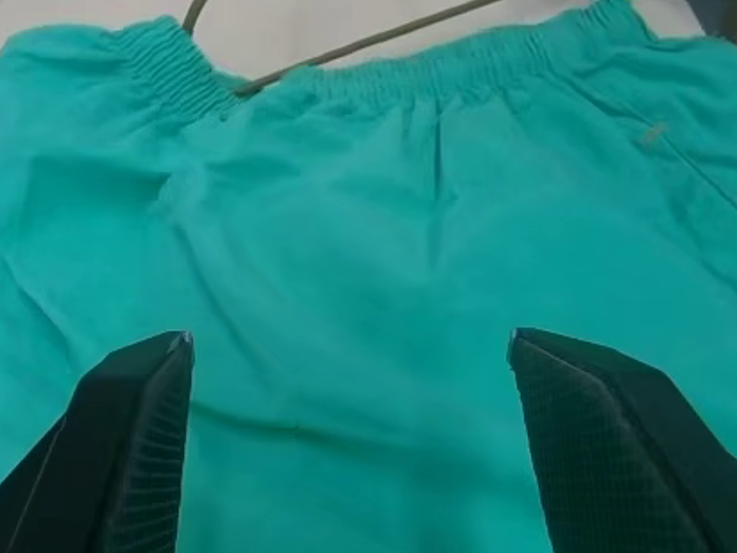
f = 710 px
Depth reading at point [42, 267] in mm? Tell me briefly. Looks like 225 mm.
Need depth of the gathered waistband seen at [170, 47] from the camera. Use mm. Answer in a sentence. Its depth is about 294 mm.
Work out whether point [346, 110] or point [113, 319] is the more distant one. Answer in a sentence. That's point [346, 110].
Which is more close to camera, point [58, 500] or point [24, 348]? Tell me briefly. Going with point [58, 500].
